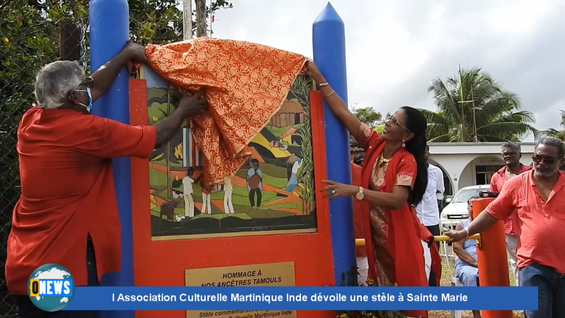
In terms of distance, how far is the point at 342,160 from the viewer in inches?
133

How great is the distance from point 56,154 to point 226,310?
1.40 m

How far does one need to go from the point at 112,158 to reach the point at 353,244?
173 centimetres

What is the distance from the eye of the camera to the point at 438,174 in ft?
18.6

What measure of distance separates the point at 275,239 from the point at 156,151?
951 millimetres

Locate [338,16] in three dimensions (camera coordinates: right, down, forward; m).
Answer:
(0.40, -1.02, 3.43)

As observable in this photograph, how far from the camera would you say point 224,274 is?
3012mm

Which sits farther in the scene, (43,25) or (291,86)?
(43,25)

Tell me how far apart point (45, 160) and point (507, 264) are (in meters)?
3.71

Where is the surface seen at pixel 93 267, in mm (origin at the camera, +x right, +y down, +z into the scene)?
(-989, 568, 2486)

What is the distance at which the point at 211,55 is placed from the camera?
3.00 m

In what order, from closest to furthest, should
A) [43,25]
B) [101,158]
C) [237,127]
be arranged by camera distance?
[101,158] < [237,127] < [43,25]

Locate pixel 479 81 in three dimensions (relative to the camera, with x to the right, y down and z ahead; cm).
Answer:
(1054, -415, 2550)

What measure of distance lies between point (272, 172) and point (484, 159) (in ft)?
67.0

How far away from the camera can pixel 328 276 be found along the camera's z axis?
129 inches

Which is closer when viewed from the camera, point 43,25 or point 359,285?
point 359,285

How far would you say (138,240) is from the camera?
9.38 feet

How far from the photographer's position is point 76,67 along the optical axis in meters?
2.43

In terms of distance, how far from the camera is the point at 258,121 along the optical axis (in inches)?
121

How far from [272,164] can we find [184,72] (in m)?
0.83

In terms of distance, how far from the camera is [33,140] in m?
2.35

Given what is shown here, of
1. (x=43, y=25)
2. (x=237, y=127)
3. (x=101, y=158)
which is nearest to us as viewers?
(x=101, y=158)
